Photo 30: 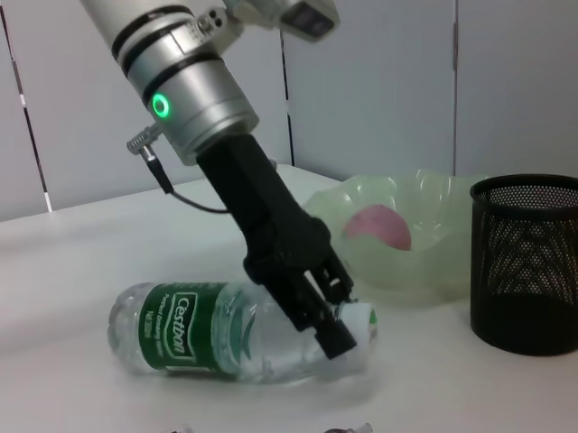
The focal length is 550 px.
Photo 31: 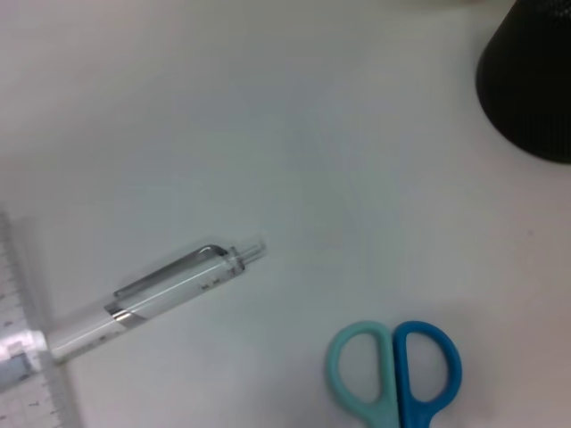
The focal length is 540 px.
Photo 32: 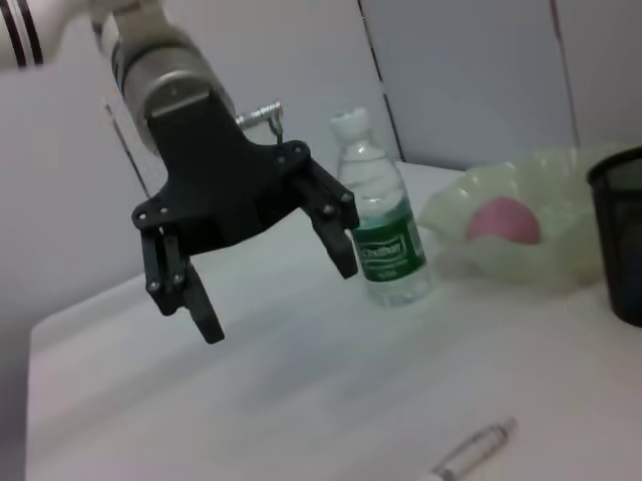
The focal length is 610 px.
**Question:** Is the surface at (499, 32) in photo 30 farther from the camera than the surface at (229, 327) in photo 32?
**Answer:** No

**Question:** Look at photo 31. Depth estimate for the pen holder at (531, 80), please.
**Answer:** Roughly 22.4 cm

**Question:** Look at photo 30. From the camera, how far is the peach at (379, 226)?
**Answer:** Roughly 50.7 cm

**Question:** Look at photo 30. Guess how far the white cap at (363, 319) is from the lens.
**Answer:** Roughly 32.8 cm

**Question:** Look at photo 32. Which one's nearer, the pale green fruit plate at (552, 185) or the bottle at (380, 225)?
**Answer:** The bottle

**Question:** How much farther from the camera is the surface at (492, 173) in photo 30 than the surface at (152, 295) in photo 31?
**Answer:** 35.5 cm

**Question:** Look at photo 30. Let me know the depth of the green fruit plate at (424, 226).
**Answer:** Roughly 58.7 cm

